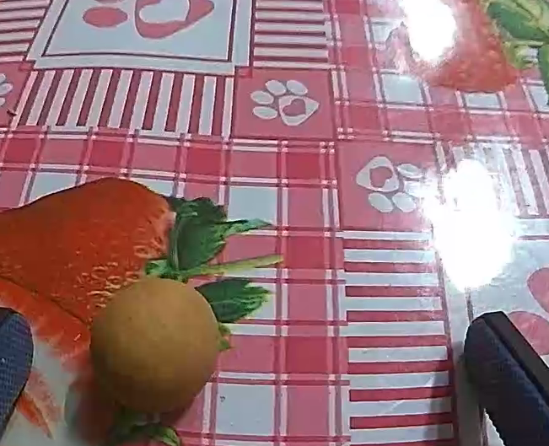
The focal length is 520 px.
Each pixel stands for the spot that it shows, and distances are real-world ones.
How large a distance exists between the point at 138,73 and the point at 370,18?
0.276 ft

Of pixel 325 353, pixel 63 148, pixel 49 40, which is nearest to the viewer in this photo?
pixel 325 353

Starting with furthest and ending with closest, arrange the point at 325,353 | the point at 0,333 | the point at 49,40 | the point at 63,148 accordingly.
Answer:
the point at 49,40
the point at 63,148
the point at 325,353
the point at 0,333

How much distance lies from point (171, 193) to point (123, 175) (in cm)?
1.5

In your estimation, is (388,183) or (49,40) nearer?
(388,183)

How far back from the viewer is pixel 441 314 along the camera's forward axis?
0.398 feet

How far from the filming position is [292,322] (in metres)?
0.119

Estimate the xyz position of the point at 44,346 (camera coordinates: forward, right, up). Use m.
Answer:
(0.110, -0.053, -0.030)

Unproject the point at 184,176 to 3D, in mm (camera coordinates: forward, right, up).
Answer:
(136, -24, 12)

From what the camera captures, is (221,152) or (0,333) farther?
(221,152)

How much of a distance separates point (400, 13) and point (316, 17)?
0.032 metres

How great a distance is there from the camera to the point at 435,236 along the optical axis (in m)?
0.132

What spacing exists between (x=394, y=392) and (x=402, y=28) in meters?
0.124

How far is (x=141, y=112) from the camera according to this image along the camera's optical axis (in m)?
0.146

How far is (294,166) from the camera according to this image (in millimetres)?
140

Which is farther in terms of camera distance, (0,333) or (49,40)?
(49,40)

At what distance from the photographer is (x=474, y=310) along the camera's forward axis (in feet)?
0.401

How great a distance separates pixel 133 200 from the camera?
0.132 meters

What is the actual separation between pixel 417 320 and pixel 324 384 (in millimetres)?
27

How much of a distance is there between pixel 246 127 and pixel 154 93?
0.031 meters

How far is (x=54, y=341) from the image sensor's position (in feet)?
0.365

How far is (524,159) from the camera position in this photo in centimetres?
14.5

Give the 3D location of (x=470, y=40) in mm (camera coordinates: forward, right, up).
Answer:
(171, 72, 64)
